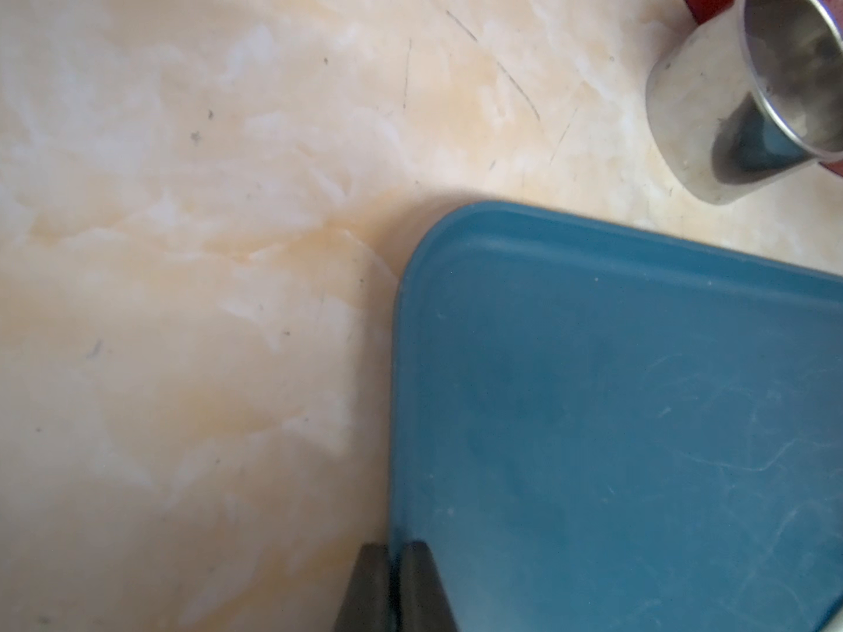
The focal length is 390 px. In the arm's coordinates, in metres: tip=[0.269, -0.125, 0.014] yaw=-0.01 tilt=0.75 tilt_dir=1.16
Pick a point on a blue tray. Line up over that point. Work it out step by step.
Blue tray: pixel (669, 411)
Spot straight below the gripper: (390, 567)
Offset right in the picture ≈ 0.101 m
Offset up in the picture ≈ 0.037 m
Picture right, in the arm's axes = (cos(yaw), sin(yaw)) = (cos(-0.01), sin(-0.01)) = (1.000, -0.010)
Picture up, in the arm's axes = (-sin(yaw), cos(yaw)) = (0.010, 1.000)
Move = offset right × picture right + offset up × picture up = 0.101 × (1.000, -0.010) + 0.037 × (0.010, 1.000) = (0.101, 0.036) m
Target = tip + move = (0.269, -0.125) + (0.101, 0.036) = (0.370, -0.089) m
Length of the move = √(0.101² + 0.036²) = 0.107 m
Already lined up (within 0.02 m)? 0.107 ≥ 0.02, so no
